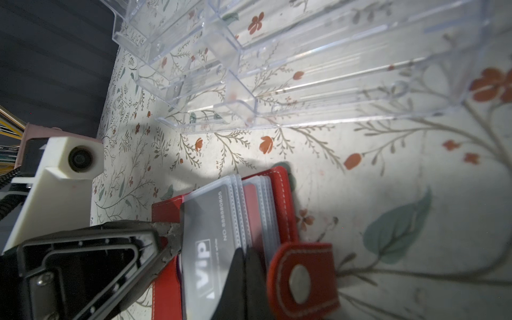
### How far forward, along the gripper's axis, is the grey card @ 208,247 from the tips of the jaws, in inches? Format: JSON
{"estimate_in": 0.4}

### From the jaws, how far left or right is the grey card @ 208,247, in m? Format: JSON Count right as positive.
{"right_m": -0.024}

